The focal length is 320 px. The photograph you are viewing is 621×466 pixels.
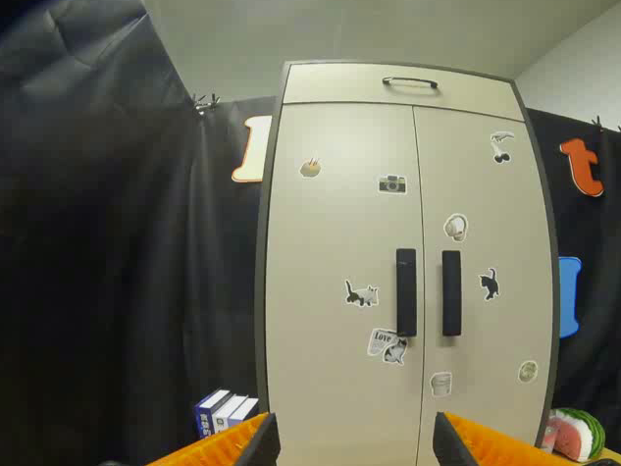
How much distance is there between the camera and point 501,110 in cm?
52.8

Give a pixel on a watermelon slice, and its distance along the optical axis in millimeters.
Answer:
(573,433), 404 millimeters

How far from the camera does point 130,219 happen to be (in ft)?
2.33

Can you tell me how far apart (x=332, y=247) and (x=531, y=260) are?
0.34 meters

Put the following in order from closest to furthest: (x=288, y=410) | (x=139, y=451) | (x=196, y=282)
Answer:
(x=288, y=410) → (x=139, y=451) → (x=196, y=282)

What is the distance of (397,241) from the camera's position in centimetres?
47.8

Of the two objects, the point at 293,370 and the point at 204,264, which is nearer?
the point at 293,370

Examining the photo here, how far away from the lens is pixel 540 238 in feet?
1.47

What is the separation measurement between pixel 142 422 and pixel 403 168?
3.010 feet

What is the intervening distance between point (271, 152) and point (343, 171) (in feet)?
0.44

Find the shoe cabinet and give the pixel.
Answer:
[406,276]

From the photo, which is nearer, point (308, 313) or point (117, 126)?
point (308, 313)

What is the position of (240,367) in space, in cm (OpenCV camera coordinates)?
(-23.5, 47.2, 89.6)

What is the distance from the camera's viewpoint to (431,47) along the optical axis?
1623mm

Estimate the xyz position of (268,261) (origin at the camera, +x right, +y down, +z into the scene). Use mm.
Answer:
(-67, 49, 489)

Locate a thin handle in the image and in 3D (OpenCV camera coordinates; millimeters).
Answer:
(410, 81), at (191, -368, 566)

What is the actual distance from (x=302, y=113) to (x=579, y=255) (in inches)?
37.15

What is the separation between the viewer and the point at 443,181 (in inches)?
19.53

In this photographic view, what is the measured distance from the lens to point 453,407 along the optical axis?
40.1cm

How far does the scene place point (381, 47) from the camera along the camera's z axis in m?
1.71
